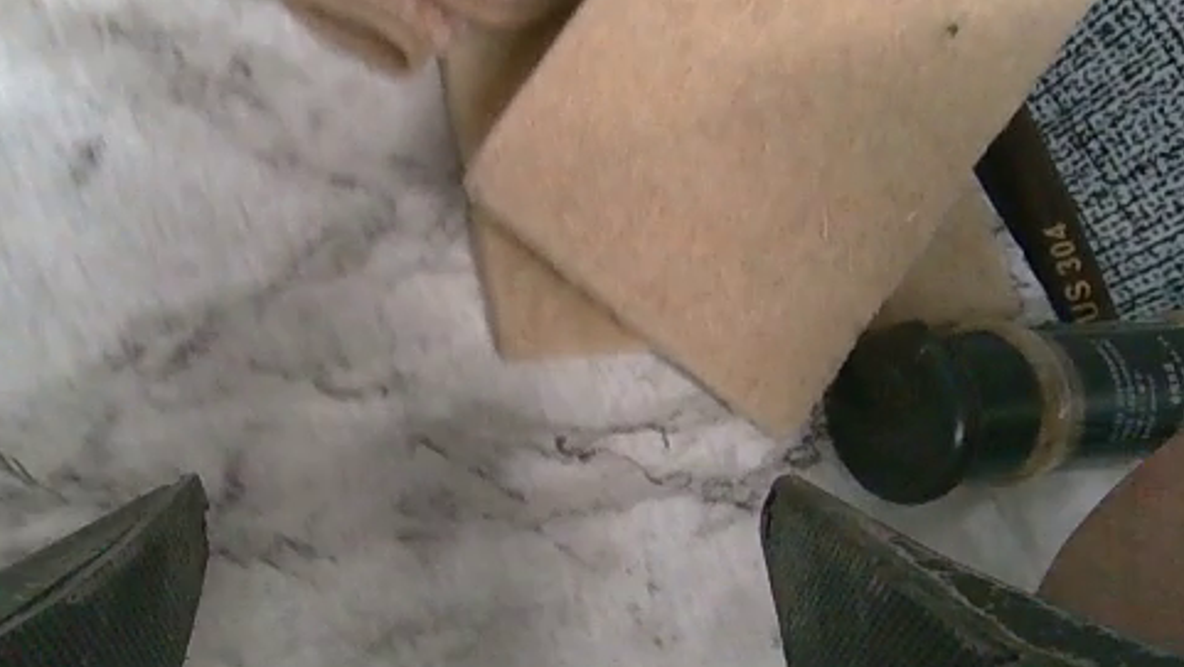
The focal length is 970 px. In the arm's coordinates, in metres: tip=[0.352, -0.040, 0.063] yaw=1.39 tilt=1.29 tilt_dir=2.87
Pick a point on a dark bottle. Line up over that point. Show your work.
Dark bottle: at (1012, 404)
Where the gripper would land: (401, 580)
Offset right in the image ≈ 0.131 m
Offset up in the image ≈ 0.039 m
Image right, in the arm's axes = (cos(yaw), sin(yaw)) = (cos(1.39), sin(1.39)) = (0.180, 0.984)
Image up, in the arm's axes = (-sin(yaw), cos(yaw)) = (-0.984, 0.180)
Move = offset right × image right + offset up × image up = 0.131 × (0.180, 0.984) + 0.039 × (-0.984, 0.180) = (-0.015, 0.136) m
New position = tip + move = (0.352, -0.040) + (-0.015, 0.136) = (0.337, 0.096) m
Distance to move = √((-0.015)² + 0.136²) = 0.137 m
Lined up before the move (within 0.02 m)? 0.137 ≥ 0.02, so no
